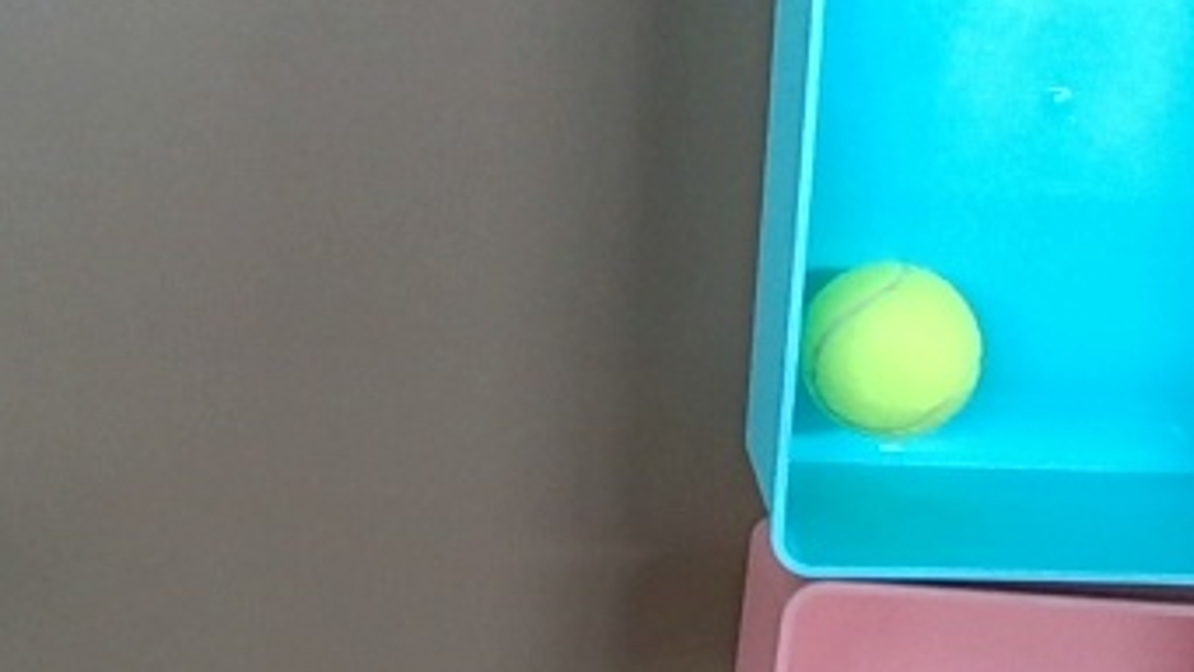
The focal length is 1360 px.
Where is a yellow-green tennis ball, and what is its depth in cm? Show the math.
Position in the image: (891, 341)
Edge pixels: (894, 264), (894, 435)
Size in pixels = 435 − 264 = 171 px
Actual size ≈ 6.3 cm
Depth = focal length × actual size / size in pixels = 1360 × 6.3 / 171 = 50.1 cm
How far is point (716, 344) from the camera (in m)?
0.547
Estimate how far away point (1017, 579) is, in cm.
45.6
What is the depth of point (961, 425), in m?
0.552
